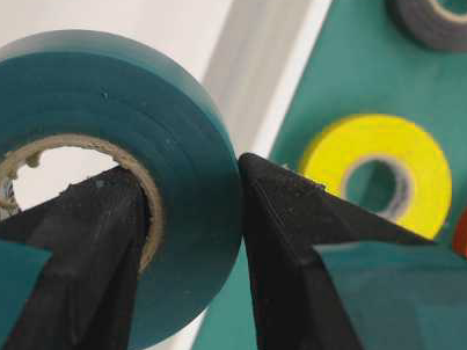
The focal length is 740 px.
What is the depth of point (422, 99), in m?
0.391
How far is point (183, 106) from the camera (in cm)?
14.2
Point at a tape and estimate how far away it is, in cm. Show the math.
Position in the image: (358, 139)
Edges: (320, 134), (451, 195)
Apparent span = √((451 - 320)² + (195 - 134)²) = 145 px
True span ≈ 7.4 cm
Distance from the camera = focal length × true span / apparent span = 740 × 7.4 / 145 = 37.8 cm
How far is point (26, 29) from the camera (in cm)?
37.8
